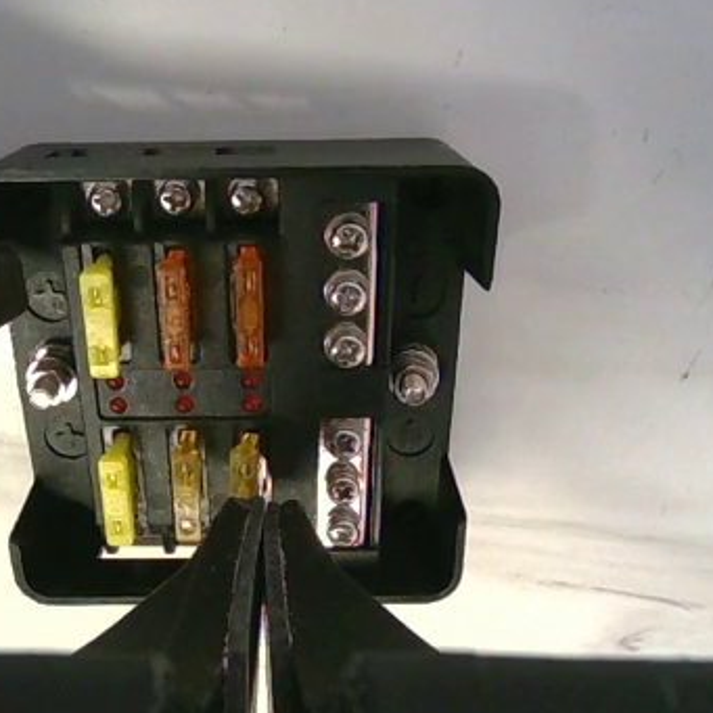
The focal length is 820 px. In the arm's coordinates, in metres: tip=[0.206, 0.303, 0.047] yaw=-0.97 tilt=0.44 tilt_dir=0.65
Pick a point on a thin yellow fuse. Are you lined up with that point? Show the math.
Thin yellow fuse: at (116, 463)
Going straight down, the gripper lands at: (256, 433)
Offset right in the picture ≈ -0.025 m
Offset up in the picture ≈ 0.008 m, ignoring height (the point only appears below the landing spot because of the viewpoint)
Picture right, in the arm's axes = (cos(yaw), sin(yaw)) = (cos(-0.97), sin(-0.97)) = (0.565, -0.825)
Picture up, in the arm's axes = (-sin(yaw), cos(yaw)) = (0.825, 0.565)
Move = offset right * picture right + offset up * picture up = -0.025 * (0.565, -0.825) + 0.008 * (0.825, 0.565) = (-0.008, 0.025) m
New position = tip + move = (0.206, 0.303) + (-0.008, 0.025) = (0.198, 0.328) m
Distance to move = sqrt((-0.008)^2 + 0.025^2) = 0.026 m
Lined up (within 0.02 m)? 0.026 >= 0.02, so no
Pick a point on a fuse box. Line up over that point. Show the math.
Fuse box: at (237, 329)
Going straight down, the gripper lands at: (256, 433)
Offset right in the picture ≈ -0.002 m
Offset up in the picture ≈ 0.033 m
Picture right, in the arm's axes = (cos(yaw), sin(yaw)) = (cos(-0.97), sin(-0.97)) = (0.565, -0.825)
Picture up, in the arm's axes = (-sin(yaw), cos(yaw)) = (0.825, 0.565)
Move = offset right * picture right + offset up * picture up = -0.002 * (0.565, -0.825) + 0.033 * (0.825, 0.565) = (0.026, 0.020) m
New position = tip + move = (0.206, 0.303) + (0.026, 0.020) = (0.232, 0.323) m
Distance to move = sqrt(0.026^2 + 0.020^2) = 0.033 m
Already lined up (within 0.02 m)? 0.033 >= 0.02, so no
